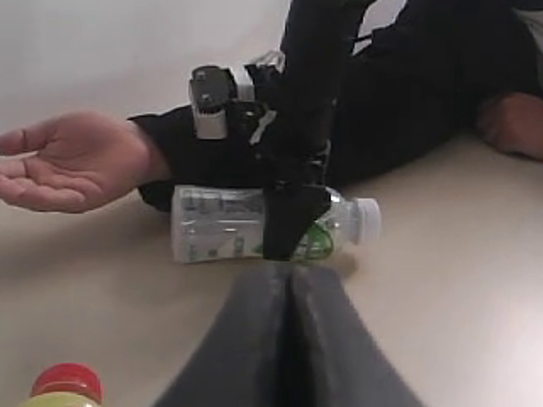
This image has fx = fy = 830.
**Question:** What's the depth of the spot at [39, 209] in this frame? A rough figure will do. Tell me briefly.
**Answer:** I'd estimate 62 cm.

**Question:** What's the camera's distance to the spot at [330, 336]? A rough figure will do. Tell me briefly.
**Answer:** It's roughly 10 cm from the lens.

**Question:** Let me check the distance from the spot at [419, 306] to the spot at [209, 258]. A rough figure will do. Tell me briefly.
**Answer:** Roughly 17 cm in a straight line.

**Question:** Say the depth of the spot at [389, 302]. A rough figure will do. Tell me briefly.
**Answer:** It's about 67 cm away.

